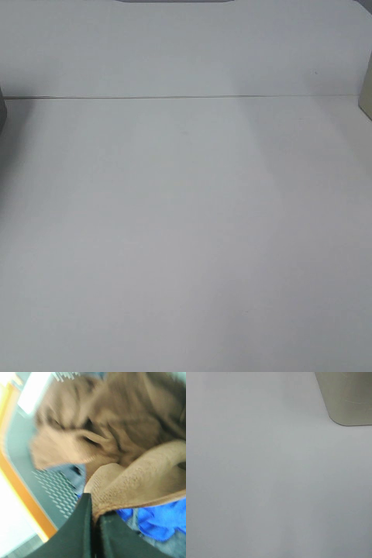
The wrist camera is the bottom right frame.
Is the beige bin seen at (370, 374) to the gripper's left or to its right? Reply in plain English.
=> Relative to the gripper, the beige bin seen at (370, 374) is on the right.
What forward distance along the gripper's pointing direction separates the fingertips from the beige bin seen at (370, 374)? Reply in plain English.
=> The approach-axis offset between the TCP and the beige bin seen at (370, 374) is 27.8 cm.
